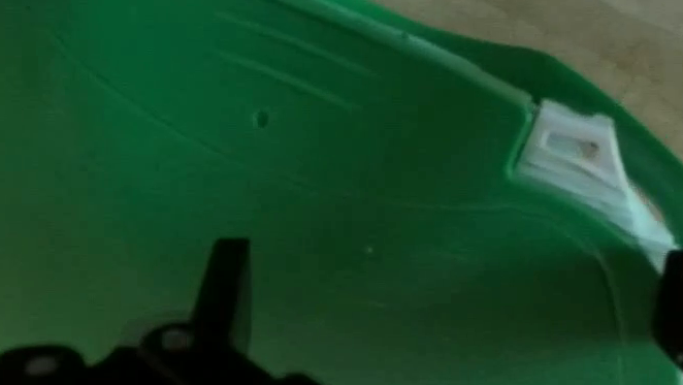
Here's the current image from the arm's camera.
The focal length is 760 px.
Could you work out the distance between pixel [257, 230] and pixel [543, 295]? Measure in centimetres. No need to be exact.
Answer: Approx. 7 centimetres
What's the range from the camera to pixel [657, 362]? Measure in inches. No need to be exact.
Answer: Approx. 6 inches
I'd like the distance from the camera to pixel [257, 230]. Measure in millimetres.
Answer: Approx. 179 millimetres
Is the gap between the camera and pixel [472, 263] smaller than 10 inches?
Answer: Yep
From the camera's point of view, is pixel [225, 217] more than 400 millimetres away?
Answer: Nope
